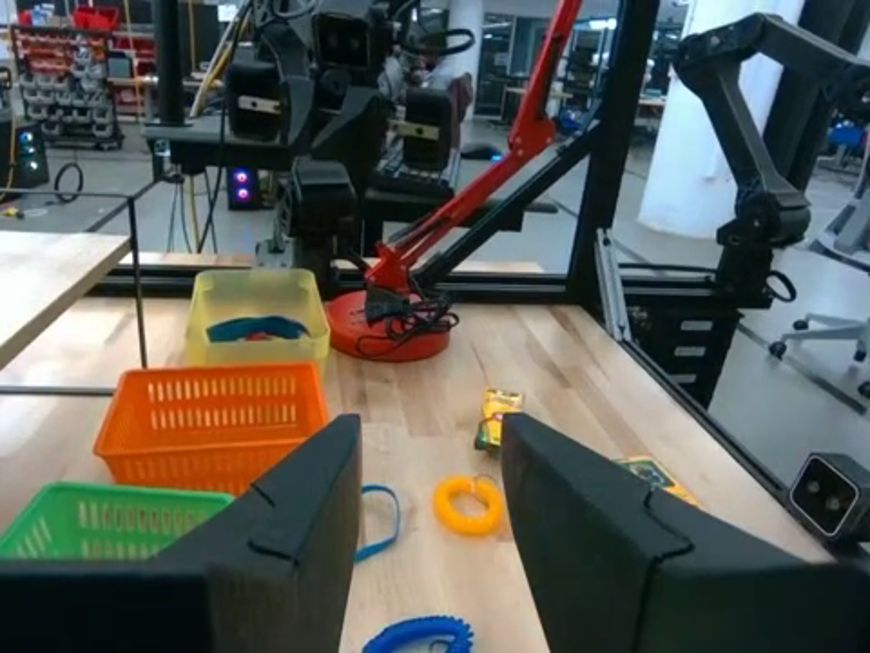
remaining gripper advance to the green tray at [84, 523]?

I'd say 18.4 centimetres.

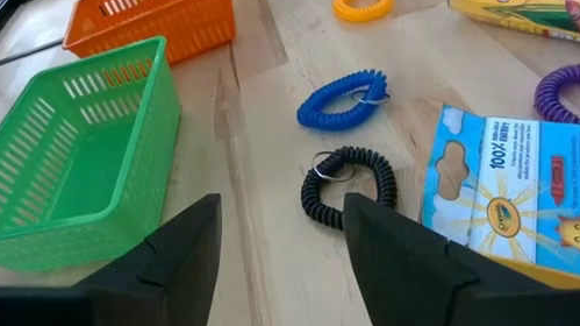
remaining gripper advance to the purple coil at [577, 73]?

I'd say 10.7 centimetres.

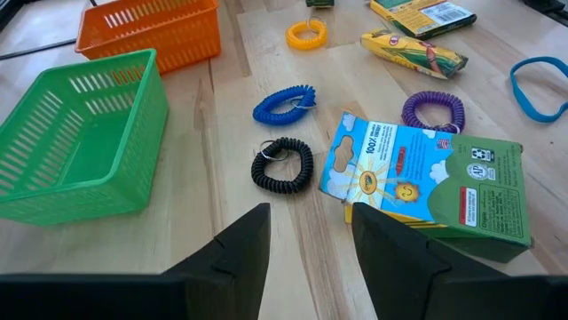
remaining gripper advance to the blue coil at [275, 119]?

I'd say 15.5 centimetres.

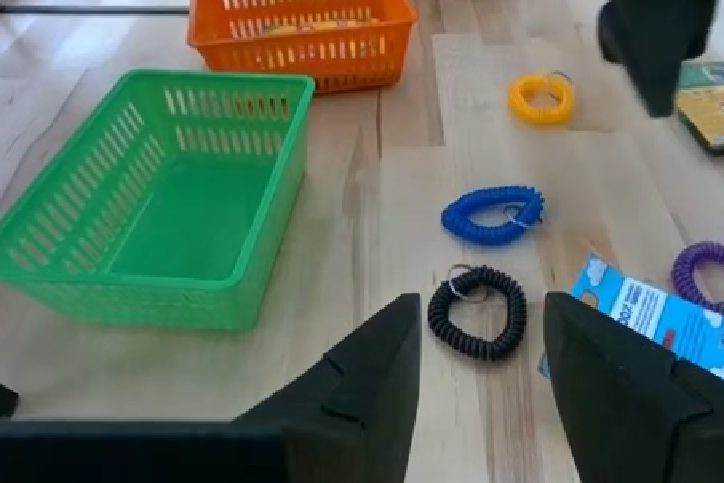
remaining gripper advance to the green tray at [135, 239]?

I'd say 16.8 centimetres.

